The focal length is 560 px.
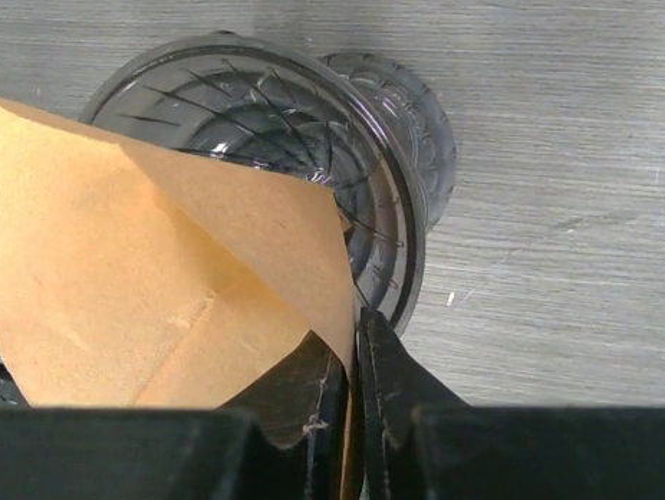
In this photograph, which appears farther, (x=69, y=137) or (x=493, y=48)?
(x=493, y=48)

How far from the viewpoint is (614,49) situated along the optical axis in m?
0.268

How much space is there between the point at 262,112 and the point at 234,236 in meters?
0.065

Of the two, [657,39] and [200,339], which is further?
[657,39]

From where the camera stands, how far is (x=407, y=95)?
26.3 centimetres

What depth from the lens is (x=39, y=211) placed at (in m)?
0.148

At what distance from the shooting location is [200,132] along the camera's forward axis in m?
0.182

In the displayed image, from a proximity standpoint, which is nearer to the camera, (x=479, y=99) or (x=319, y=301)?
(x=319, y=301)

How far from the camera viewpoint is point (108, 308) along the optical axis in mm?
149

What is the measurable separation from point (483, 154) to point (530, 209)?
1.53 inches

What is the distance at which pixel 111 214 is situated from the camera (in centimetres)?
15.0

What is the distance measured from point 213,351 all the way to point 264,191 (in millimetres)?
45

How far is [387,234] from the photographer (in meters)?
0.151

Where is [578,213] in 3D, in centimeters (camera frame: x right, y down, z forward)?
(13.0, -1.9, 29.1)

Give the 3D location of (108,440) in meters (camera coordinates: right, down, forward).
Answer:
(-0.013, 0.011, 0.034)

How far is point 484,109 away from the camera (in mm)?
290

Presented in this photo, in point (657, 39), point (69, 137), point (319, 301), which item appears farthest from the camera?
point (657, 39)

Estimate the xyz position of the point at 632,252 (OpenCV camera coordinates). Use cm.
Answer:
(16.0, 0.1, 28.9)

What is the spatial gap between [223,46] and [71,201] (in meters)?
0.056

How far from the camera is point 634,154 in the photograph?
277 mm

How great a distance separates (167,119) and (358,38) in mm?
158

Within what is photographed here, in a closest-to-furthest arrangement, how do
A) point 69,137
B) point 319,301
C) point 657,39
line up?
point 319,301
point 69,137
point 657,39

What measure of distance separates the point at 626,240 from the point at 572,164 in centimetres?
5.0
